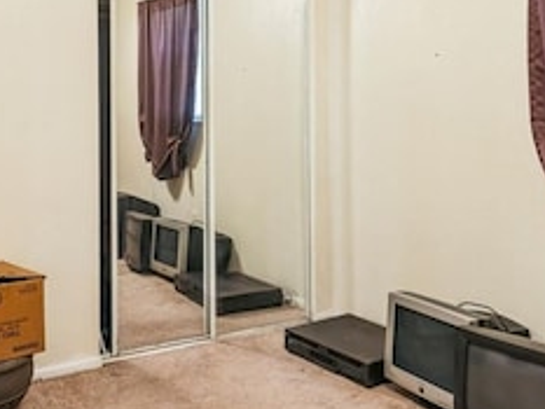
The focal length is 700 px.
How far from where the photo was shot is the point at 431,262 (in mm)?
3385

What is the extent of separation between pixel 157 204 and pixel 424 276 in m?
1.40

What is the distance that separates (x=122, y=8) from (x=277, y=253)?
1.59m

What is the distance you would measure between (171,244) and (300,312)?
80cm

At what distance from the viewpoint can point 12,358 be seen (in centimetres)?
256

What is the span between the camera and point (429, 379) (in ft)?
9.45

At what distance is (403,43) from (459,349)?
1471mm

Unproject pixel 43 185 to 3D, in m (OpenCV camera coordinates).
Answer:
(-1.01, -0.08, 2.98)

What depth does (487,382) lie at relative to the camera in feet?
8.37

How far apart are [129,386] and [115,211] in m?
0.77

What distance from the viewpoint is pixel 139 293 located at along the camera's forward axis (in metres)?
3.76

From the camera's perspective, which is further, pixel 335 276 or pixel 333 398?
pixel 335 276

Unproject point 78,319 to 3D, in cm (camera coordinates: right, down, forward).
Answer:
(-88, 50, 313)

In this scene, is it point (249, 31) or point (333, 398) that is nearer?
point (333, 398)

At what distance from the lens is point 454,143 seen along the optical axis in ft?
10.5

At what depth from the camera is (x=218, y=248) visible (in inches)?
149

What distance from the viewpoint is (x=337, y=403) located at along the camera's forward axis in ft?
9.65

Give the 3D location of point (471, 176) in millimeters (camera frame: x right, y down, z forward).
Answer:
(841, -135, 3151)

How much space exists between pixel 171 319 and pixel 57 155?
1.14 m

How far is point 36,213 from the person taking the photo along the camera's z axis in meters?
2.97
